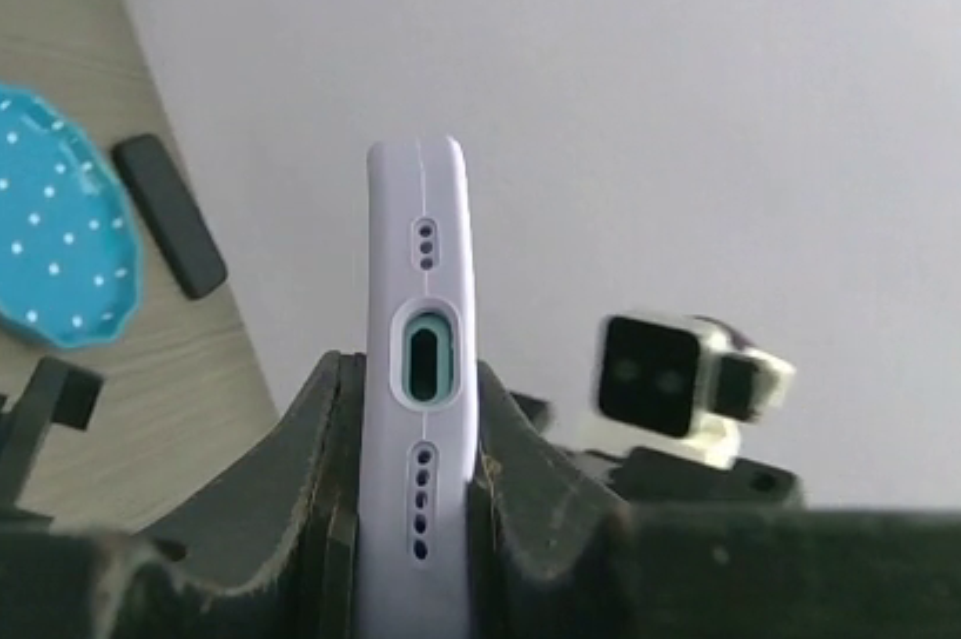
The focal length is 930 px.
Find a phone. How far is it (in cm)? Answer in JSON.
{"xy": [412, 600], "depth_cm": 8.8}
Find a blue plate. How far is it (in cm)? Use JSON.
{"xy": [27, 217], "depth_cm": 63.8}
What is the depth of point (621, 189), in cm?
82.7
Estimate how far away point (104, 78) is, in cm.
81.5
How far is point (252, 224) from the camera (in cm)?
92.2
